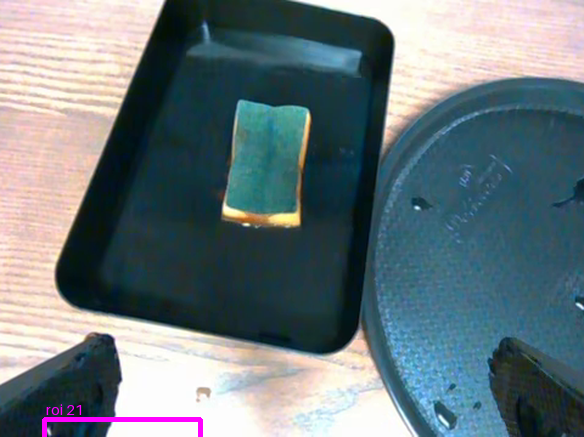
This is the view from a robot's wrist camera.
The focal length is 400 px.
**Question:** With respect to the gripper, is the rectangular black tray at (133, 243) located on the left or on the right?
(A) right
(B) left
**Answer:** B

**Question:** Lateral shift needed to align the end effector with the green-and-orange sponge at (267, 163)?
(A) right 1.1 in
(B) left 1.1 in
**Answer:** B

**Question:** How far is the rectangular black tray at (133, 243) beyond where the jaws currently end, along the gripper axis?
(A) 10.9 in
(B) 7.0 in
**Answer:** B

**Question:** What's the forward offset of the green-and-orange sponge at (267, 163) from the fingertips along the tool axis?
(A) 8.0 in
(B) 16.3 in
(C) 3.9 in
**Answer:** A

